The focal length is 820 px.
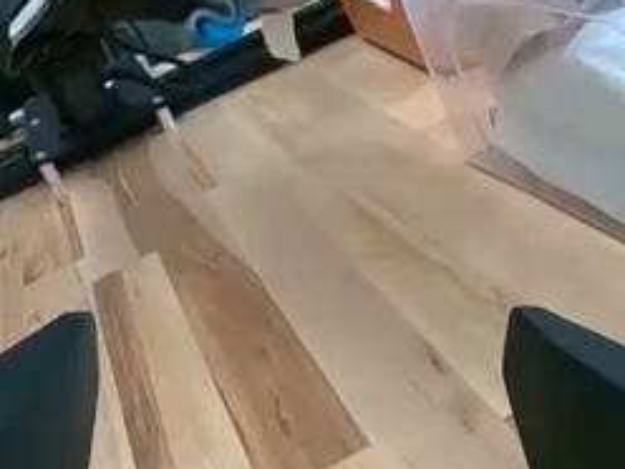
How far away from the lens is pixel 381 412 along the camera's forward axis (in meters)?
0.324

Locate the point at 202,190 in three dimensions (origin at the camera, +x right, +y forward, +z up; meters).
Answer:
(-0.076, 0.556, 0.030)

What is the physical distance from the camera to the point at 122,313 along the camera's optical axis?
45.3cm

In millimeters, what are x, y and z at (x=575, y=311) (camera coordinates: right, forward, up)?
(104, 339, -30)

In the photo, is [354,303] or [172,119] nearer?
[354,303]

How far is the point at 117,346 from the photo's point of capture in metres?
0.426

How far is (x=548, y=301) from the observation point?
1.140ft

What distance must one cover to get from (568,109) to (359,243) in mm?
130

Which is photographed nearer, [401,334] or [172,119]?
[401,334]

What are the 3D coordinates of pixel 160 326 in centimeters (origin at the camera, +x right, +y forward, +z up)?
(-8.1, 43.0, -4.8)

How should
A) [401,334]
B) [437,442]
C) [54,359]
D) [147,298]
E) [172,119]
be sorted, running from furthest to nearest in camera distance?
[172,119] → [147,298] → [401,334] → [437,442] → [54,359]

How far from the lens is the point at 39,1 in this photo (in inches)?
17.23

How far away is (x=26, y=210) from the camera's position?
0.633m

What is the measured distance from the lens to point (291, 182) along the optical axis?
1.715 feet

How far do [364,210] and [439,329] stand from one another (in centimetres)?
12.0

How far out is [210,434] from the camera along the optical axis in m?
0.344

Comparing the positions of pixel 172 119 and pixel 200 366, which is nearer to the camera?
pixel 200 366

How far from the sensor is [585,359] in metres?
0.092

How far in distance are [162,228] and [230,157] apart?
87 millimetres

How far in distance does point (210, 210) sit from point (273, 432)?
0.719 ft

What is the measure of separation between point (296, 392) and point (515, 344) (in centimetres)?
24.9

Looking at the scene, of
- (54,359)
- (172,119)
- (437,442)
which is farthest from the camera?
(172,119)

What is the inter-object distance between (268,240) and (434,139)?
0.123m
